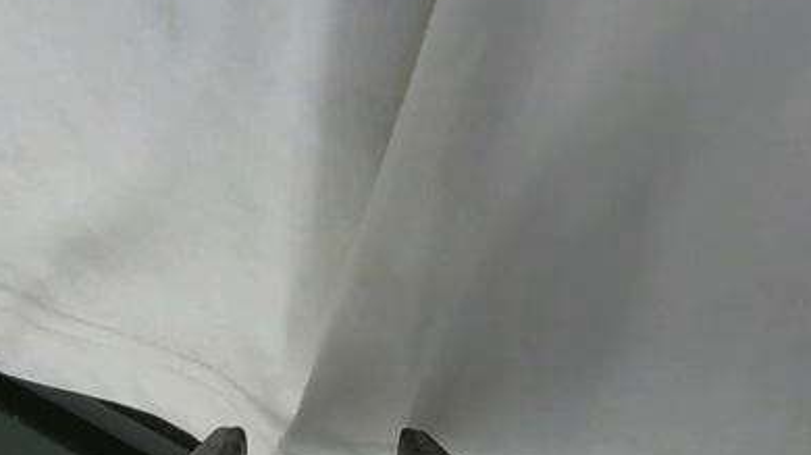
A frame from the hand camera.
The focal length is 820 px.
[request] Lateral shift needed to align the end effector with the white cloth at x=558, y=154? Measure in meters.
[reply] 0.035 right
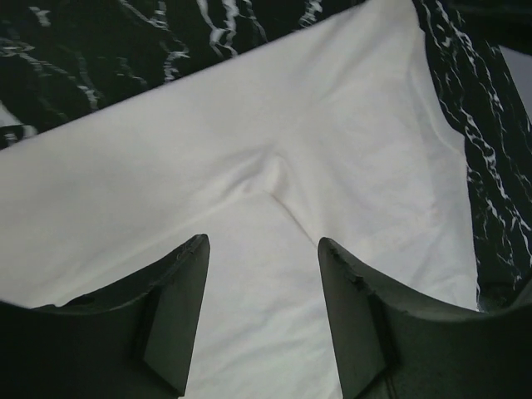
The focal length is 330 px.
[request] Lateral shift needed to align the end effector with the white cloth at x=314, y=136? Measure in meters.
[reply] 0.050 right
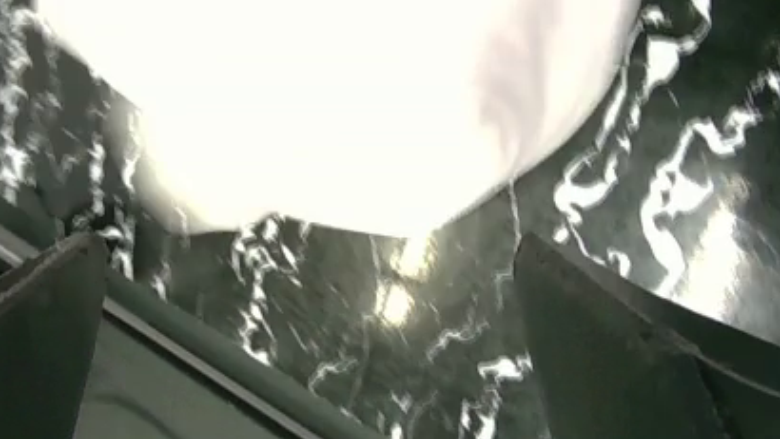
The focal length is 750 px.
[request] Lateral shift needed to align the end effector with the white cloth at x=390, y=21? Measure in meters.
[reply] 0.037 right
